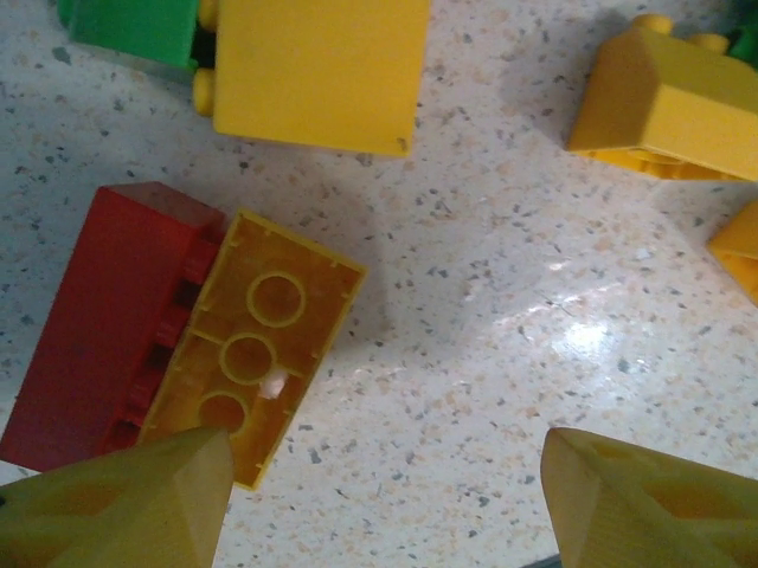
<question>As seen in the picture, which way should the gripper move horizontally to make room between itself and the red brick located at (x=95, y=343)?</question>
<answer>Right</answer>
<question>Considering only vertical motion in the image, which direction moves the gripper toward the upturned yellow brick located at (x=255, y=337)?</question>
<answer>Up</answer>
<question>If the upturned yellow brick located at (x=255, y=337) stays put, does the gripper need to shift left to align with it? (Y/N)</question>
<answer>Y</answer>
